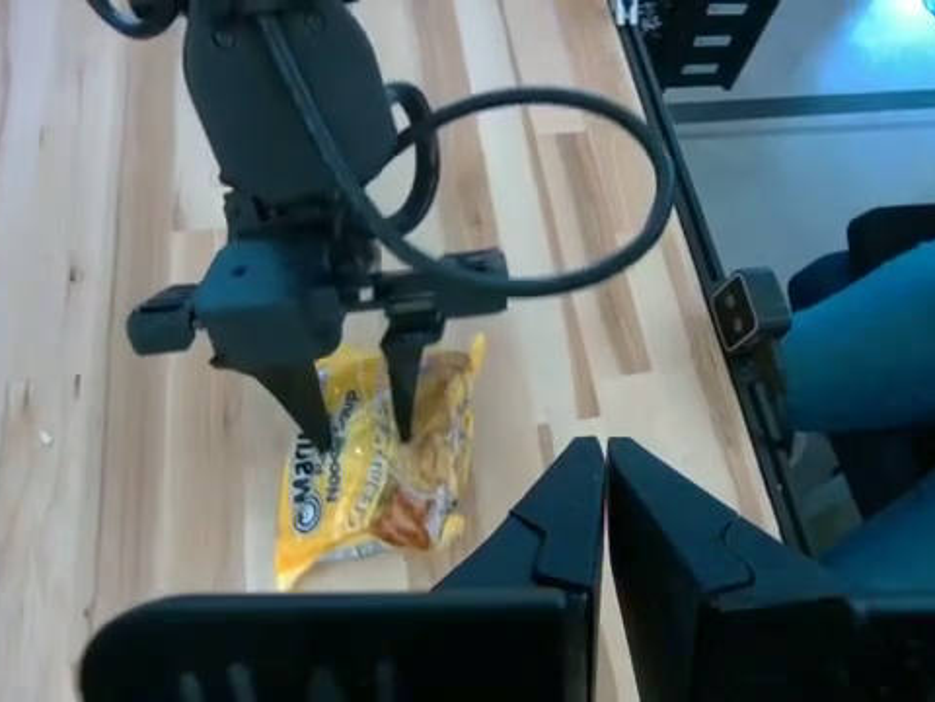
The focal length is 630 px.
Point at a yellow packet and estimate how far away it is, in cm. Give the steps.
Location: (371, 494)
Edges: (291, 452), (467, 473)
Size in pixels = sqrt((467 - 291)^2 + (473 - 452)^2) = 177 px
True size: about 10.4 cm
Distance from the camera = focal length * true size / size in pixels = 630 * 10.4 / 177 = 37.0 cm
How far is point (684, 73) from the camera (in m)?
0.785
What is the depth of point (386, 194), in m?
0.462
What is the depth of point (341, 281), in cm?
30.0
